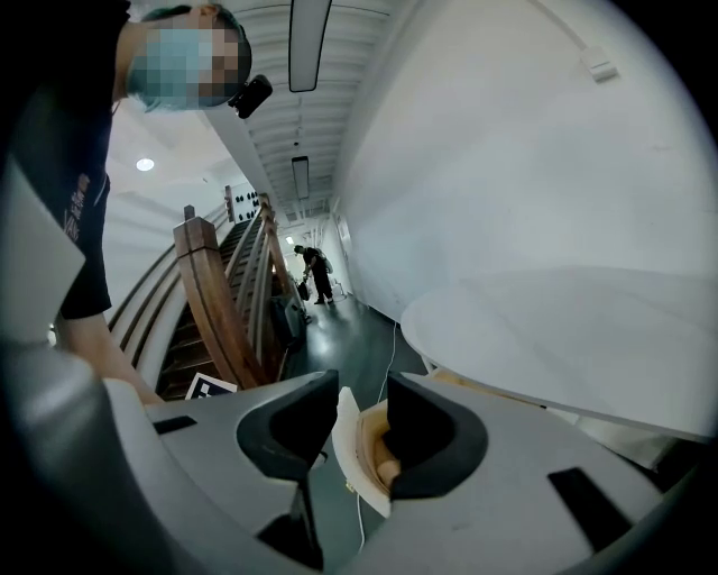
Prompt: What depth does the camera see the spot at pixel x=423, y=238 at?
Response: Around 1129 millimetres.

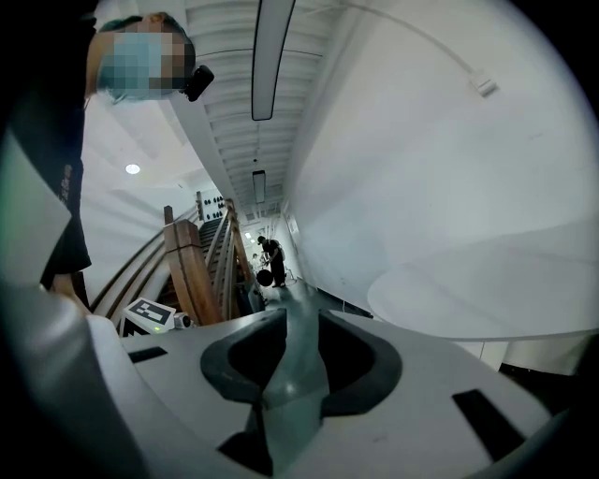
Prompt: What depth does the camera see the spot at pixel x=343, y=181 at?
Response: Around 1257 millimetres.

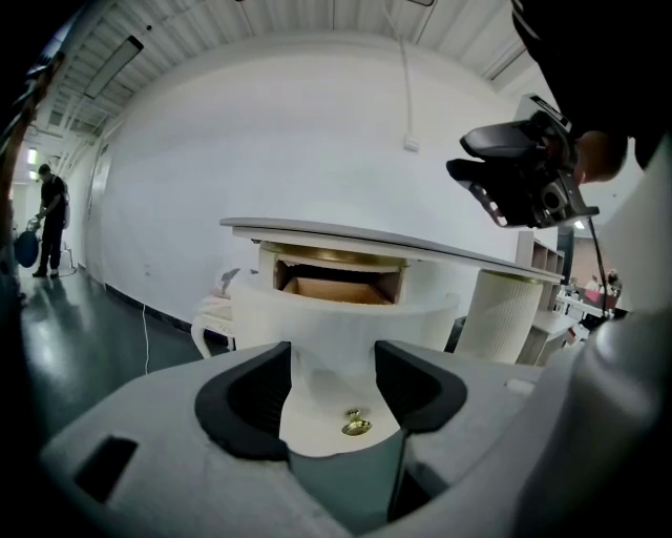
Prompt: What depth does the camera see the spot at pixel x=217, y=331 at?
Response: Around 576 millimetres.

